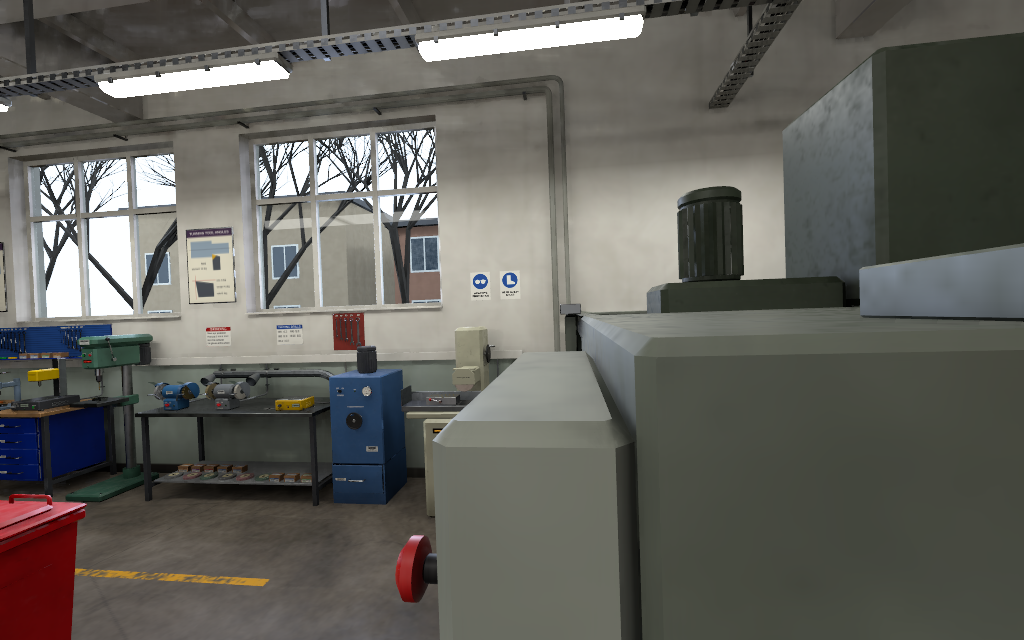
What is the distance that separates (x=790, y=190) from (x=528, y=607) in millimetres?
1818

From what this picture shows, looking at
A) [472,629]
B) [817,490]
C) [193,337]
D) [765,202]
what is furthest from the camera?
[193,337]

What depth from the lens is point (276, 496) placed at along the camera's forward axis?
13.224ft

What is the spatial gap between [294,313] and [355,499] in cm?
204.7

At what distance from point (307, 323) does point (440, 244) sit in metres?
1.674

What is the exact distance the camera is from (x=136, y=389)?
480.1 cm

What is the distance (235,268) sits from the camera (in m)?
4.603

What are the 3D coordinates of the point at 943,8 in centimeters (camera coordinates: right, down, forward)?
(372.6, -269.0, 365.0)

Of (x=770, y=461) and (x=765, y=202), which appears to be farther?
(x=765, y=202)

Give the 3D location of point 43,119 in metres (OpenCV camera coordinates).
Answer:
(-5.417, -2.318, 4.888)

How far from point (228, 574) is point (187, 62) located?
3209 millimetres

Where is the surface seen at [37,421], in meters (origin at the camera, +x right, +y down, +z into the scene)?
(-4.696, 1.005, 4.184)

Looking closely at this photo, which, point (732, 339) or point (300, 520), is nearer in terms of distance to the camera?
point (732, 339)

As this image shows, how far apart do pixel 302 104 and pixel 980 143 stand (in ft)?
16.427

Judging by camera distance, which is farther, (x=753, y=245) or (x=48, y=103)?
(x=48, y=103)

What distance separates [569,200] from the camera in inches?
161.79

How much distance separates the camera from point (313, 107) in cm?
444.2

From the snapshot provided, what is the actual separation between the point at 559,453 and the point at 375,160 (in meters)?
4.889

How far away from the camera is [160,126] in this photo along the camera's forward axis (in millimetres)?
4569

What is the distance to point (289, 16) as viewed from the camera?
3865 millimetres

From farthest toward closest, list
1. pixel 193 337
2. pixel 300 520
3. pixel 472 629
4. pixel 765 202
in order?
pixel 193 337 > pixel 765 202 > pixel 300 520 > pixel 472 629

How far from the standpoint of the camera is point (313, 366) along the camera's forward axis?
14.782ft

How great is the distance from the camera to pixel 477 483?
0.202 m
